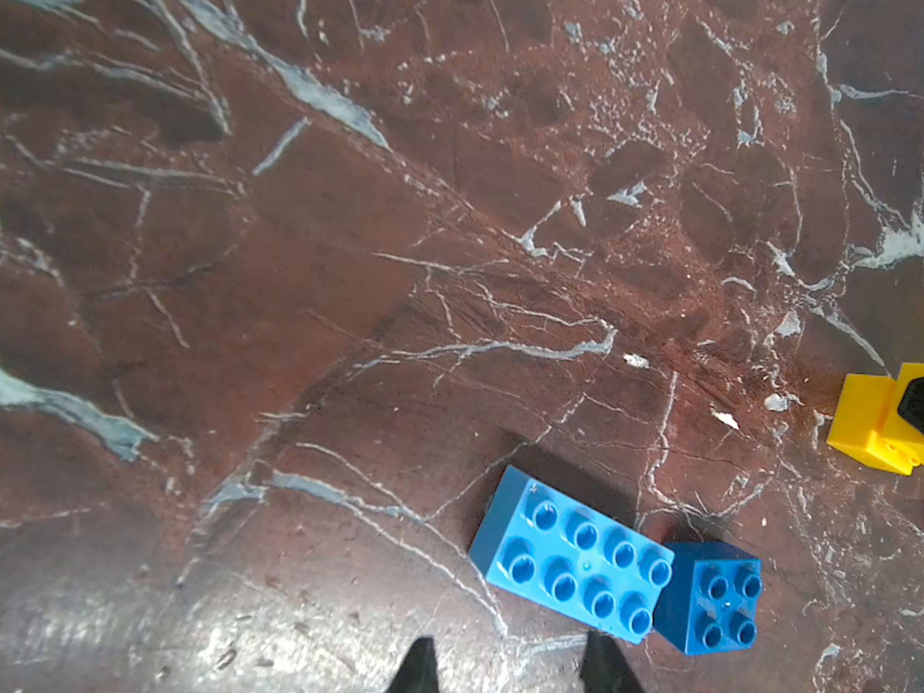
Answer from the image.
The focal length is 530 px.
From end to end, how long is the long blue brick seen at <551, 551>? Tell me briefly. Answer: I'd say 6.6 cm.
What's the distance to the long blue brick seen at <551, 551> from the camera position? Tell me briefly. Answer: The camera is 16.7 cm from the long blue brick seen at <551, 551>.
